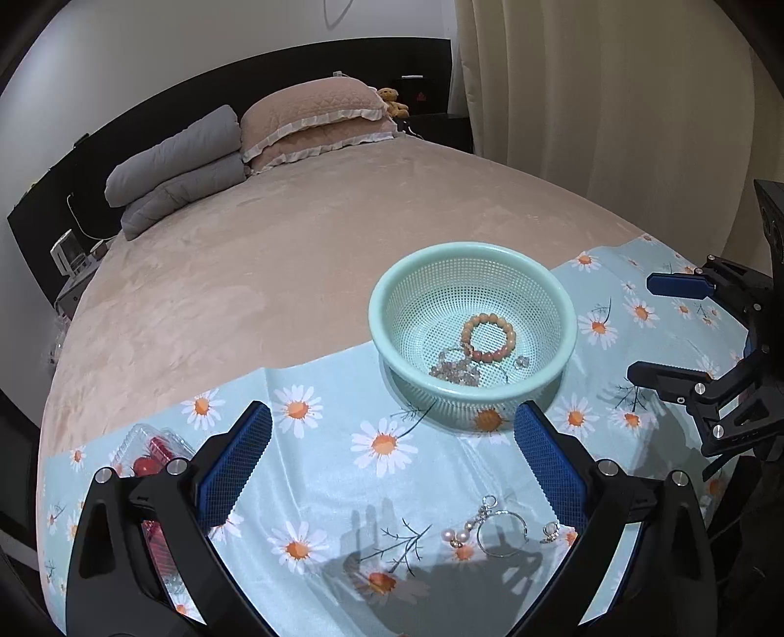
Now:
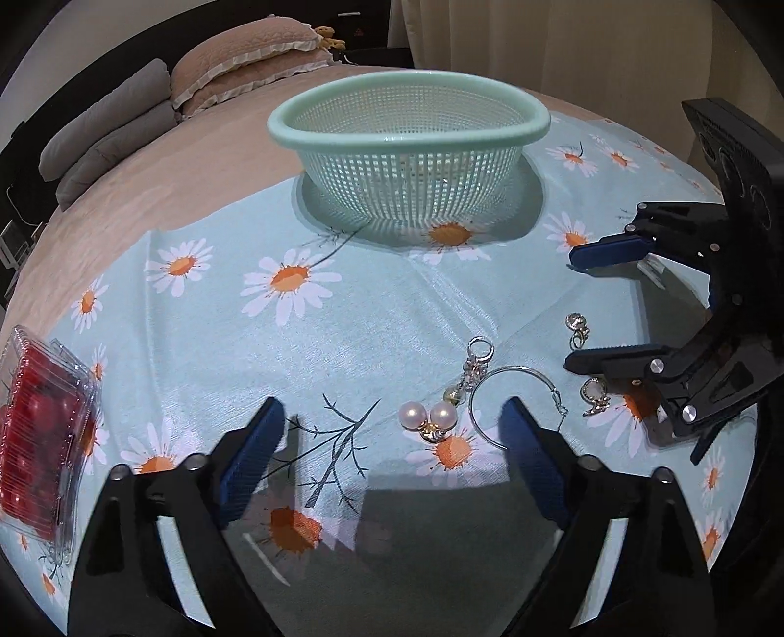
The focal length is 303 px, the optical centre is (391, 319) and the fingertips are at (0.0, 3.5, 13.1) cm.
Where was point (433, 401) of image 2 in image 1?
[459, 528]
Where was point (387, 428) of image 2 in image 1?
[434, 539]
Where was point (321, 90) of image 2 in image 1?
[404, 265]
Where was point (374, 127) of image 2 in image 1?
[445, 295]
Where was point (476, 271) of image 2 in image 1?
[498, 452]
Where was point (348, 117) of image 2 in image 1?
[425, 286]
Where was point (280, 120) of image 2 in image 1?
[377, 318]
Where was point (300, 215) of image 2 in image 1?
[387, 383]
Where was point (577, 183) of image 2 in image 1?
[594, 359]
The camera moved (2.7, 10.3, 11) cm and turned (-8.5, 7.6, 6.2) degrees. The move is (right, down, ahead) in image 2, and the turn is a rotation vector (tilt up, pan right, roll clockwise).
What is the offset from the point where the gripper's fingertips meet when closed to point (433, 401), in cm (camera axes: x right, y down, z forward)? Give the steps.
In image 1: (459, 528)
Lens distortion: too large to triangulate
Estimated depth: about 12.7 cm
Right of the camera: about 1.8 cm
Down from the camera: about 3.6 cm
Offset = (right, down, depth) - fingertips = (1.8, 3.6, 12.7) - (0.0, 3.5, 13.1) = (1.8, 0.1, -0.4) cm
If I closed now, would that point be between the fingertips? yes
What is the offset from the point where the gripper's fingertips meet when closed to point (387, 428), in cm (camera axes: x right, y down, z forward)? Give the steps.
In image 1: (434, 539)
Lens distortion: too large to triangulate
Estimated depth: about 12.0 cm
Right of the camera: about -0.2 cm
Down from the camera: about 4.6 cm
Offset = (right, down, depth) - fingertips = (-0.2, 4.6, 12.0) - (0.0, 3.5, 13.1) = (-0.2, 1.1, -1.1) cm
If I closed now, would that point be between the fingertips? yes
